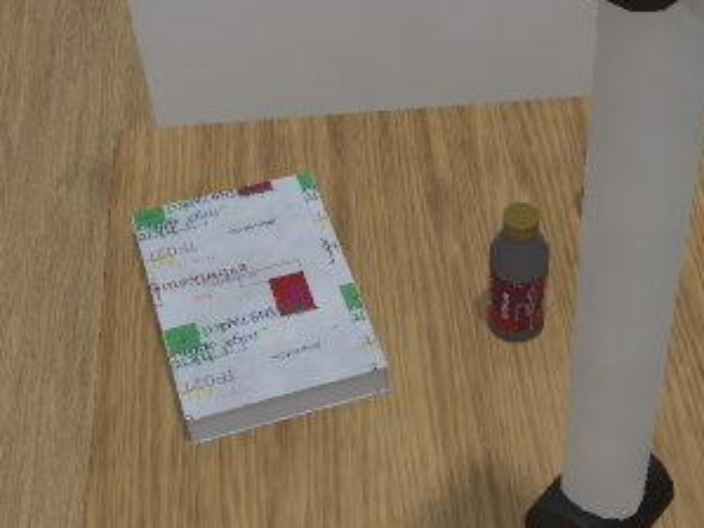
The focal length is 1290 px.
<question>Now determine: the surface at (587, 361) or the bottle at (519, 276), which is farther from the camera?</question>
<answer>bottle at (519, 276)</answer>
<question>Now determine: the surface at (158, 5) or the surface at (191, 338), which is farther from the camera?</question>
<answer>surface at (158, 5)</answer>
<question>Now determine: the surface at (76, 133) or the book at (257, 307), which is farther from the camera?</question>
<answer>surface at (76, 133)</answer>
<question>Is the surface at (180, 203) at less than 69 cm from the camera? True or false?</question>
<answer>false</answer>
<question>Estimate the real-world distance between the bottle at (519, 276) and the surface at (370, 340). [cm]</question>
<answer>13.5</answer>
